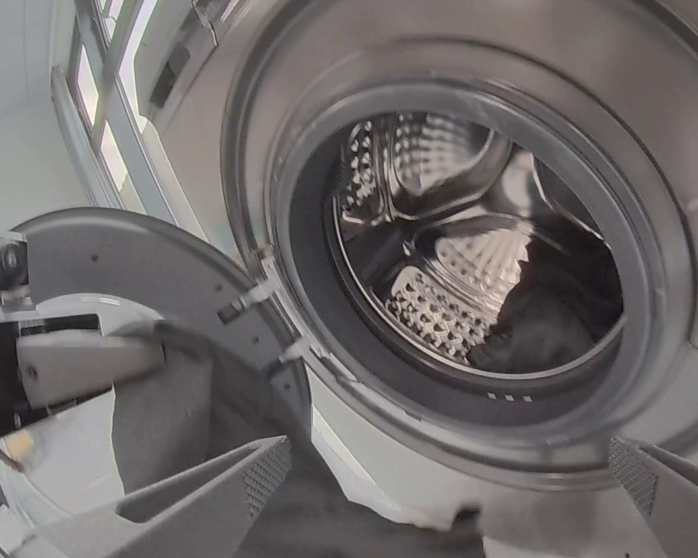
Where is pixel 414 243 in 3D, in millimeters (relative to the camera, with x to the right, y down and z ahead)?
(117, -64, 614)

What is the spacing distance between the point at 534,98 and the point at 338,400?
404mm

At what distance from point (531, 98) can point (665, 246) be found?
0.100m

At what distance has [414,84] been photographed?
16.6 cm

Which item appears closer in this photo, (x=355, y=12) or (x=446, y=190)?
(x=355, y=12)

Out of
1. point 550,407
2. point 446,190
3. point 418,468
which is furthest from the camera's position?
point 446,190

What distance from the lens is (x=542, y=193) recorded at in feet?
1.319

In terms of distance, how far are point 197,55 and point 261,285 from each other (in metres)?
0.235

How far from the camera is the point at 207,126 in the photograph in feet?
1.022

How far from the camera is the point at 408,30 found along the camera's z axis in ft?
0.505

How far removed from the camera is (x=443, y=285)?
59.7 cm

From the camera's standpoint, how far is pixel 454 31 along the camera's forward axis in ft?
0.459

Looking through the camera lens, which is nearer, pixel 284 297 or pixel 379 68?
pixel 379 68

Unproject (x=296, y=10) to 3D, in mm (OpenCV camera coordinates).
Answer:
(-42, -167, 186)

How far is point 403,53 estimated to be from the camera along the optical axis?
16.4cm

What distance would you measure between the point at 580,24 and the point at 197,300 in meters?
0.373

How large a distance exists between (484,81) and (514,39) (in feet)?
0.083

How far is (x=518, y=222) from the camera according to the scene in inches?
17.78

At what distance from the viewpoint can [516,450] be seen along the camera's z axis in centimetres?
27.5

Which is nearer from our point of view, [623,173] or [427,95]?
[623,173]

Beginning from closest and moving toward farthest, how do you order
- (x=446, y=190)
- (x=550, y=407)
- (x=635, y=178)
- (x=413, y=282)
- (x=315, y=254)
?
(x=635, y=178) → (x=550, y=407) → (x=315, y=254) → (x=446, y=190) → (x=413, y=282)

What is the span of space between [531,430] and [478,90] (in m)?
0.265

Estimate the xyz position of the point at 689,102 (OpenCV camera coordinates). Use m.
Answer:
(0.133, -0.074, 0.084)
